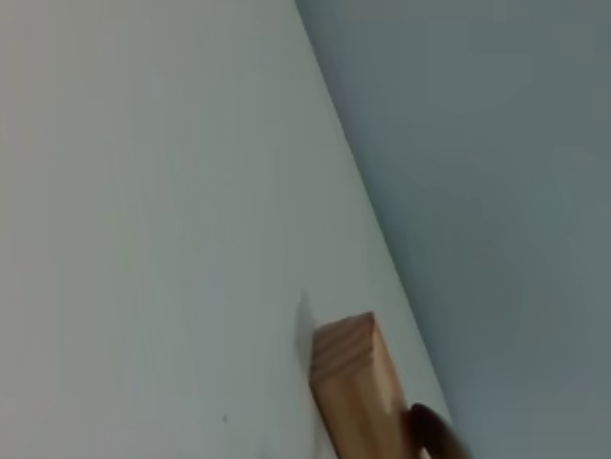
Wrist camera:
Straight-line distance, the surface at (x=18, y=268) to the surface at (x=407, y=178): 36 centimetres.
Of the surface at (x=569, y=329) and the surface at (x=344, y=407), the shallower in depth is the surface at (x=344, y=407).
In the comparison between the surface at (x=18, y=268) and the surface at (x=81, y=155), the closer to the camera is the surface at (x=18, y=268).
